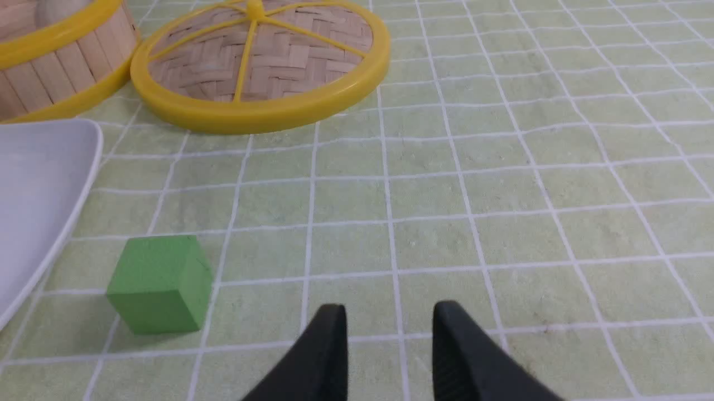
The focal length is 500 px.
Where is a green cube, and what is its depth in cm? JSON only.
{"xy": [162, 279], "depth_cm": 23.5}
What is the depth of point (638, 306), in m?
0.253
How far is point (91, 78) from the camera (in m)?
0.411
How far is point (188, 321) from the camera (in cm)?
24.9
